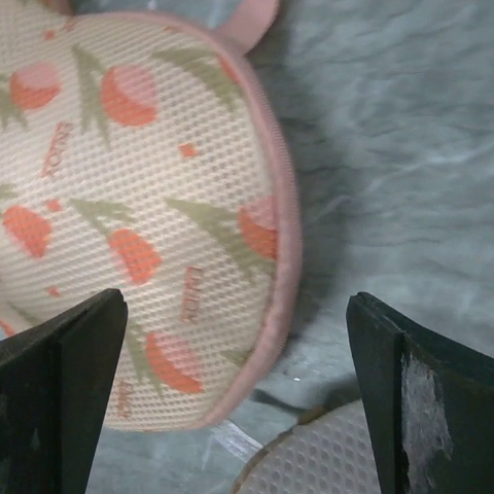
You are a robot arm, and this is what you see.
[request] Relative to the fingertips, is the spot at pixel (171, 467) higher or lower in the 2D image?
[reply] lower
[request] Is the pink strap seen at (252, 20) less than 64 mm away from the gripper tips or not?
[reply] no
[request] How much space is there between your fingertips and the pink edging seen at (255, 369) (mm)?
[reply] 32
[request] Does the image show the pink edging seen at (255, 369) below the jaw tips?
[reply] yes
